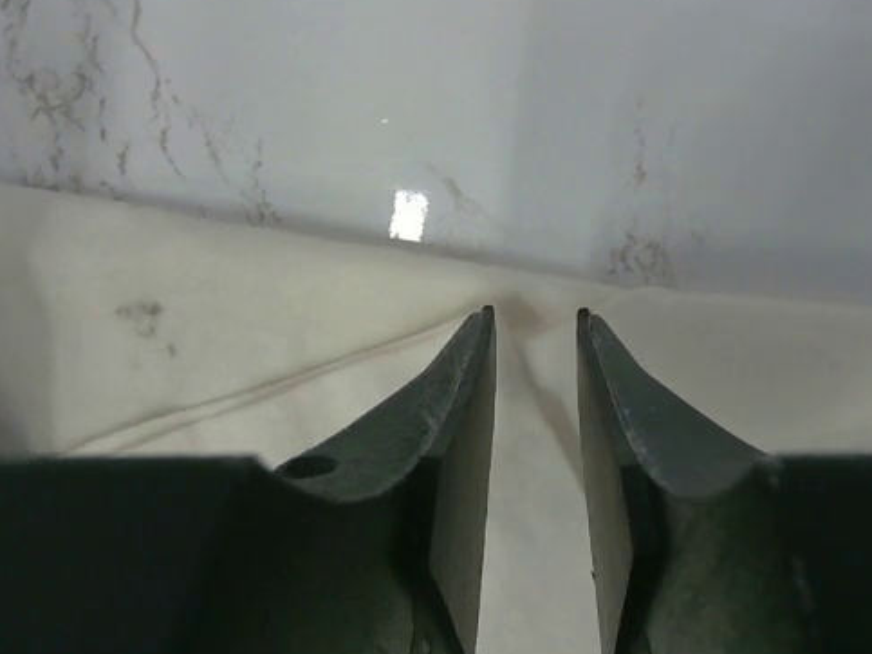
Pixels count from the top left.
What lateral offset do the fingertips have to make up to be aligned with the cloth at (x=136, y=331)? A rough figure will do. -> Left 12 centimetres
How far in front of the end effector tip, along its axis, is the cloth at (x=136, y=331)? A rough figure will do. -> 4 centimetres
